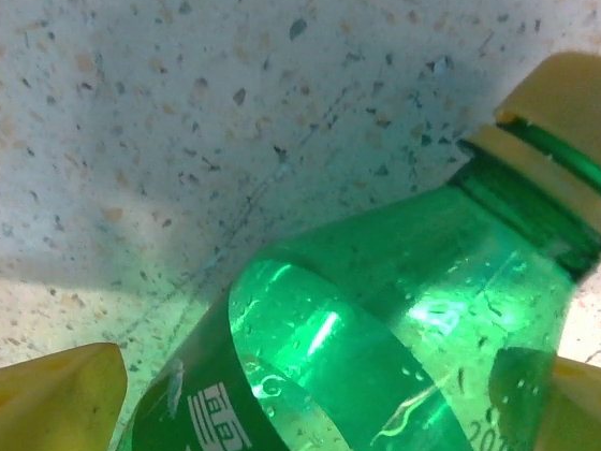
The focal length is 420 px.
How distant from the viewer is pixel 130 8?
0.08m

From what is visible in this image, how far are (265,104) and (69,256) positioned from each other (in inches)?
2.51

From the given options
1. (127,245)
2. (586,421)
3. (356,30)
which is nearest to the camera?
(586,421)

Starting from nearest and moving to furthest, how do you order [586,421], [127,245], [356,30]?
[586,421], [356,30], [127,245]

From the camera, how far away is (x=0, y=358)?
119mm

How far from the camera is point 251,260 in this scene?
0.313ft

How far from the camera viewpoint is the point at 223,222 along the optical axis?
0.10 m

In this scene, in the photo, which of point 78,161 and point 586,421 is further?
point 78,161

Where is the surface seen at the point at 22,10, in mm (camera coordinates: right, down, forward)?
(-58, -45, 85)

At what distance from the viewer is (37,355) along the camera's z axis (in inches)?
4.68

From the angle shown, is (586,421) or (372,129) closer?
(586,421)

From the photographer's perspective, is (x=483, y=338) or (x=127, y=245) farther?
(x=127, y=245)

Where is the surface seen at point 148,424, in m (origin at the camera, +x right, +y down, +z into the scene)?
(-0.029, 0.038, 0.080)

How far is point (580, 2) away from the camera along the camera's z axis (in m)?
0.08

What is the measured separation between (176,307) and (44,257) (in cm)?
3.6

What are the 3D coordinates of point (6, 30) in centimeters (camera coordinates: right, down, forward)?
(-6.2, -4.1, 8.6)

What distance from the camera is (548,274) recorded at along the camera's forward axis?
65 mm

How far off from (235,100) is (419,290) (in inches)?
2.21

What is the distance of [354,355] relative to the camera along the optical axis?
6.6cm

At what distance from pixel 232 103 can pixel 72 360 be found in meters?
0.06

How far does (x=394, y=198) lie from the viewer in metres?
0.10

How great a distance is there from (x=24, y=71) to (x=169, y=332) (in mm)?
72

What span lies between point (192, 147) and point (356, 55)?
0.136 feet
